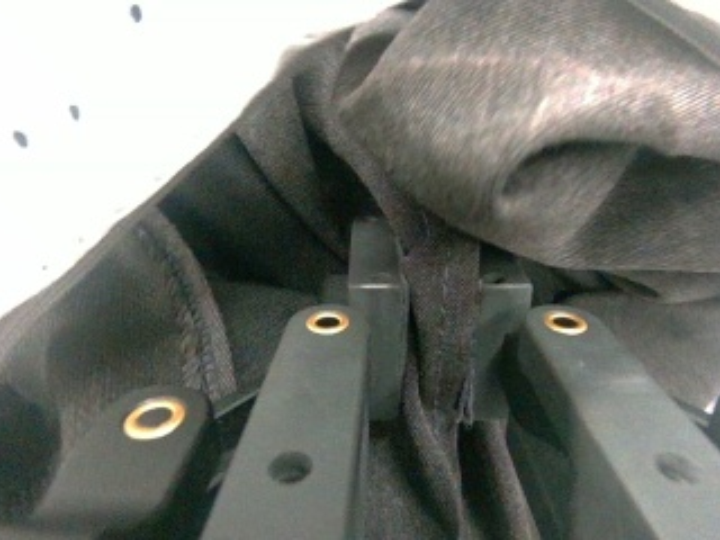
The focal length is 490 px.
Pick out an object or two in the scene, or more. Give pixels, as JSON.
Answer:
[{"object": "dark grey cloth garment", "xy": [588, 147]}]

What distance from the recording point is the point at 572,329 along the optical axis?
0.077 metres

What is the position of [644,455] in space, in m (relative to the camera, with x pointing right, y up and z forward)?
(0.033, -0.021, 0.054)

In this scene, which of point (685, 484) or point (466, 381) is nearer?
point (685, 484)

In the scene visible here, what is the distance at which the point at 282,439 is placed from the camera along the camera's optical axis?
5.9 cm

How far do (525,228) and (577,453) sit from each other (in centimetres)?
3.8

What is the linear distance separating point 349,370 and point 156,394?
0.026 metres

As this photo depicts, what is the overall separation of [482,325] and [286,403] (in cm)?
3.7

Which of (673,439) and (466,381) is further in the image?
(466,381)

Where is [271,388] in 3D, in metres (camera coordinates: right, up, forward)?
(-0.012, -0.016, 0.067)

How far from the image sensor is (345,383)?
68 millimetres

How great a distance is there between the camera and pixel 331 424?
62 millimetres

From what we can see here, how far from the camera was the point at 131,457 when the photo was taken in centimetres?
5.7

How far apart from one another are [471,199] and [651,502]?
0.050 metres

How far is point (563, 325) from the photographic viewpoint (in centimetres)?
7.9

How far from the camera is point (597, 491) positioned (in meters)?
0.055

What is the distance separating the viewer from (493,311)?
0.271ft
